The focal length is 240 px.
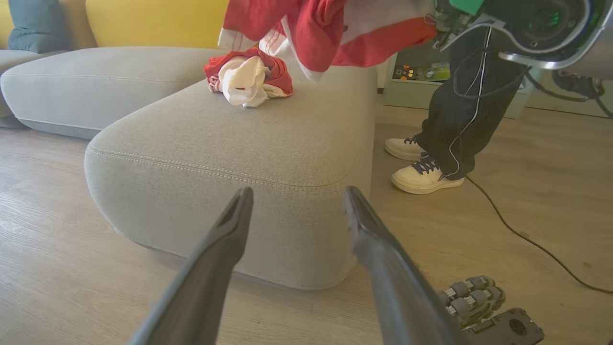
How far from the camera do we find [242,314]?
50.5 cm

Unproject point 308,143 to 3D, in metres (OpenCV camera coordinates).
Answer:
(0.006, -0.037, 0.396)

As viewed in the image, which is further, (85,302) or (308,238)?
(85,302)

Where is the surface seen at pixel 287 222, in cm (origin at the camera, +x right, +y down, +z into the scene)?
(-2.7, 8.6, 35.4)

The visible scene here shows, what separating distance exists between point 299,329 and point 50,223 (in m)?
0.812

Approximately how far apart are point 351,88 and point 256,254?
46.4 cm

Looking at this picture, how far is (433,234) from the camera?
0.703 metres

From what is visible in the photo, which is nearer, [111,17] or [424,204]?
[424,204]

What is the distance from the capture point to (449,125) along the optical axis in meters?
0.725

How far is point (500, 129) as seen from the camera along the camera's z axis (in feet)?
4.102

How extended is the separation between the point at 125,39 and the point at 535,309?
1.946 m

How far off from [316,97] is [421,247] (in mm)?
512

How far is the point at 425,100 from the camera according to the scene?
56.43 inches

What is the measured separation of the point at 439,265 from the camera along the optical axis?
617 mm

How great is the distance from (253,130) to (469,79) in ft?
1.968

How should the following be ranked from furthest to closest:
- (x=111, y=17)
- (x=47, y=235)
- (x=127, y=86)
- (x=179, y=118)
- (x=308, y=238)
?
(x=111, y=17), (x=127, y=86), (x=47, y=235), (x=179, y=118), (x=308, y=238)

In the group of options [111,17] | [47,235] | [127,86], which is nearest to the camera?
[47,235]

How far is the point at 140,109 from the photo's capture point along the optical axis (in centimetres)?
51.7

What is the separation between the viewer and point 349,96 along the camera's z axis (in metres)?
0.573

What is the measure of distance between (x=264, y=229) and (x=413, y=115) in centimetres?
130.2

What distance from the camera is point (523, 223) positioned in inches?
28.80

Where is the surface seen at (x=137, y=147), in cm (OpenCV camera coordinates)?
(-30.1, -3.2, 41.5)

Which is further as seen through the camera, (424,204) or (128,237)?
(424,204)
